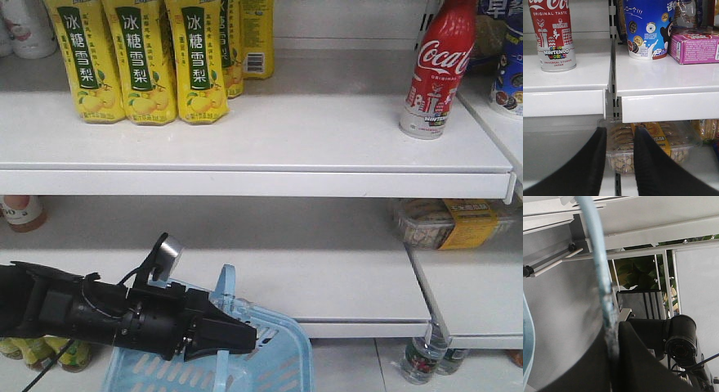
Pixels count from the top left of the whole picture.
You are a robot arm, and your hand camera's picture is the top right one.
distance, fingertips to the blue printed cup at (x=648, y=29): 23.2 cm.
the pink box at (x=705, y=47) L/R: Right.
fingertips to the pink box at (x=705, y=47) along approach axis: 18.9 cm.
